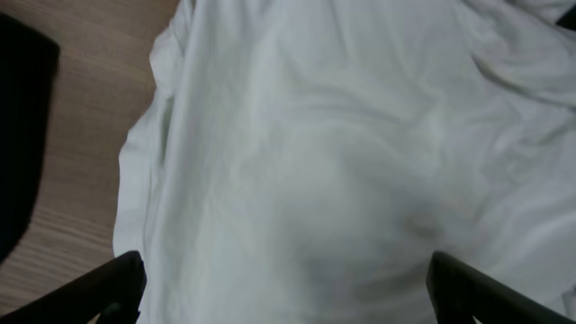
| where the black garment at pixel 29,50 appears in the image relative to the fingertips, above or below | above |
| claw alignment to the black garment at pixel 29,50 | 19 centimetres left / 5 centimetres up |
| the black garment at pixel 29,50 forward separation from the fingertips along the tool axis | 16 centimetres |
